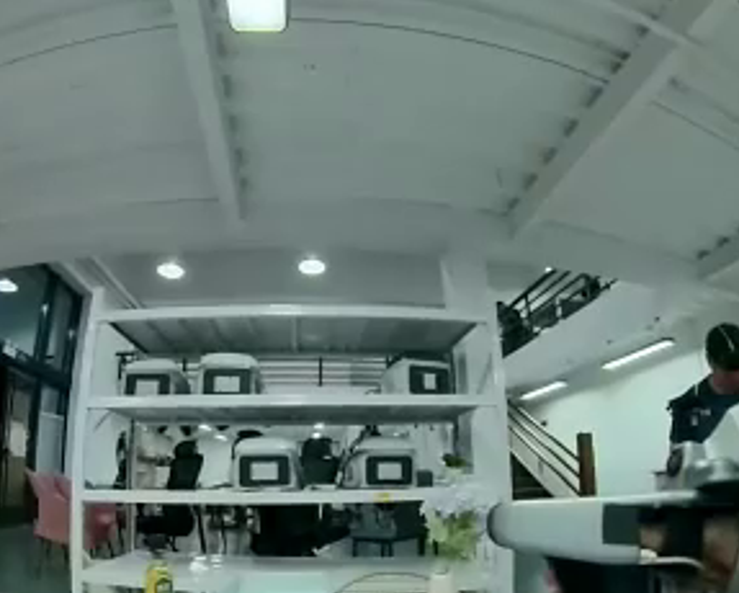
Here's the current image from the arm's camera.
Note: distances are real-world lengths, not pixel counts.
### How far is the spot at pixel (207, 223) located from the spot at pixel (585, 460)?
about 4.69 m

### Estimate the distance from the camera to the spot at pixel (585, 460).
about 4.12 m

### Can you tell how much farther the camera is from the spot at pixel (647, 372) than from the spot at pixel (639, 135)?
about 2.43 m

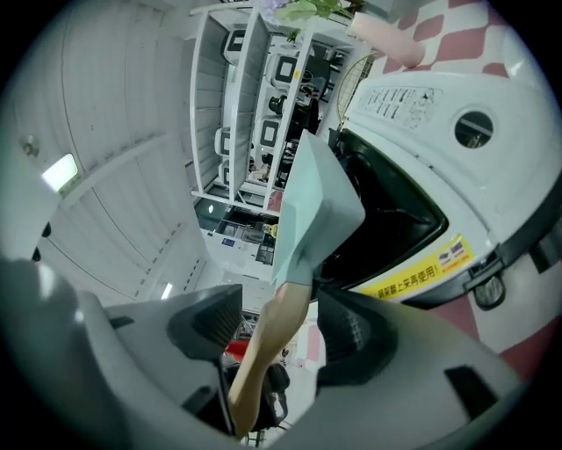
### How far is the spot at pixel (296, 119) located from the spot at pixel (376, 126)?
about 2.01 m

### Estimate the distance from the camera to the spot at pixel (175, 202).
about 2.38 m

### Can you tell how much farther the camera is from the spot at pixel (241, 146) than from the spot at pixel (376, 126)?
about 1.22 m

